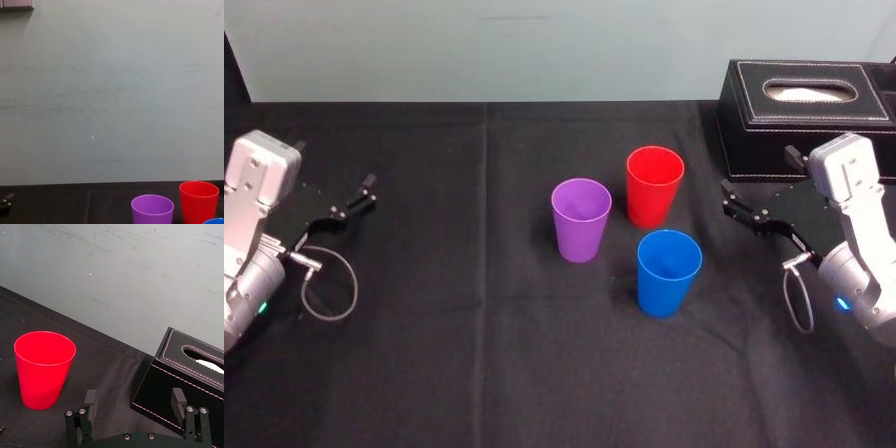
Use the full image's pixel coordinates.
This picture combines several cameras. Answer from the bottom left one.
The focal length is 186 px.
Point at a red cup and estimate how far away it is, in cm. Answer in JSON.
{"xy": [44, 368], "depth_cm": 18.1}
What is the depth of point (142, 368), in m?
0.37
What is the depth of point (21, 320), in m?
0.38
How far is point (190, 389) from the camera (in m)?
0.23
